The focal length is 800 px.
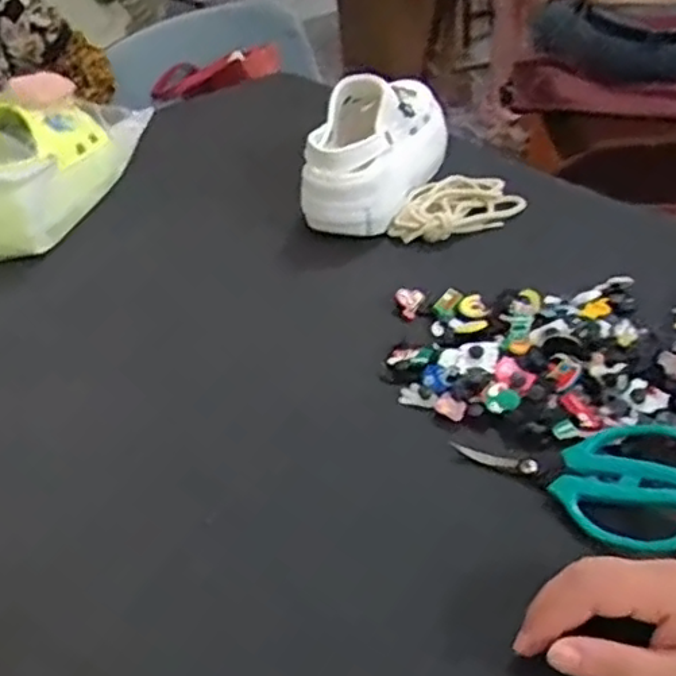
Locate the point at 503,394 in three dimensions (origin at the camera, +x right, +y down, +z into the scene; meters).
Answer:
(0.116, 0.040, 0.556)

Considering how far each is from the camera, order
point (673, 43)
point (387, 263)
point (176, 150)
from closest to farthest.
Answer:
1. point (387, 263)
2. point (176, 150)
3. point (673, 43)

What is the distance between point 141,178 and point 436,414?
0.480m

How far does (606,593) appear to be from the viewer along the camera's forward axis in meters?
0.380

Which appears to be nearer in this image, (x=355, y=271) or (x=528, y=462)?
(x=528, y=462)

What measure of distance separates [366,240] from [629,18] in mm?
1960

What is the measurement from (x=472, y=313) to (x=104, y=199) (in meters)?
0.438

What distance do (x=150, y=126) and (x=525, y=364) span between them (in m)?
0.588

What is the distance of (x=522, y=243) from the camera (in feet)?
2.567

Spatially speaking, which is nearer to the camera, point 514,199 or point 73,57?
point 514,199

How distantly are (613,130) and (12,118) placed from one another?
5.064 feet

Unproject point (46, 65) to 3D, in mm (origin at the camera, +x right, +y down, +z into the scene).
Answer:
(-431, -404, 1196)

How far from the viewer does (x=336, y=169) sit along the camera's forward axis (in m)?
0.746

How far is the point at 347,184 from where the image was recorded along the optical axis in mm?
746

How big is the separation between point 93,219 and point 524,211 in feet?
1.458

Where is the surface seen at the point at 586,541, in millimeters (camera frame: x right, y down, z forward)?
(145, 119, 462)

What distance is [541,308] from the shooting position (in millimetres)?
623

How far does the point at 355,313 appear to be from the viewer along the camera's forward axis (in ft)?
2.603

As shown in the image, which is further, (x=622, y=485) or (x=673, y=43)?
(x=673, y=43)

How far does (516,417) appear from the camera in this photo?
1.780ft

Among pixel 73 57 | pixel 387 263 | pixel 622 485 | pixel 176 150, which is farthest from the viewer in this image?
pixel 73 57

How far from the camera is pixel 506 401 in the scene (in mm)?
554

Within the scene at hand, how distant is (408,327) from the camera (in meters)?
0.648
